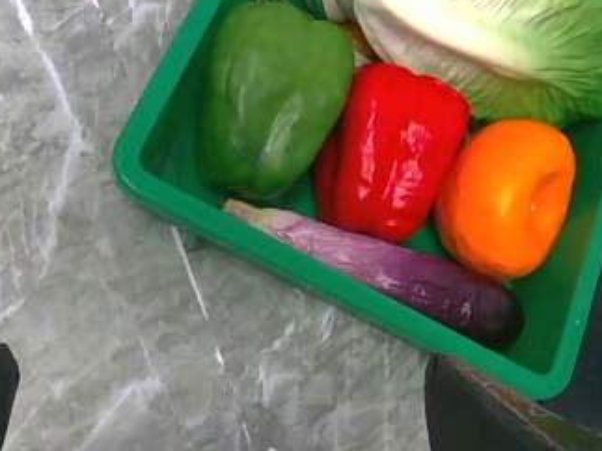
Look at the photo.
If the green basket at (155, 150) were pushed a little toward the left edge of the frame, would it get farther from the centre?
yes

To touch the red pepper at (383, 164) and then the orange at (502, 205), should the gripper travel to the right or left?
right

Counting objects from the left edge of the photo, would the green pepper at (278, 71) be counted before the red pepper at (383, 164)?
yes

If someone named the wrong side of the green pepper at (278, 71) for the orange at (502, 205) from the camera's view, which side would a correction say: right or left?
right

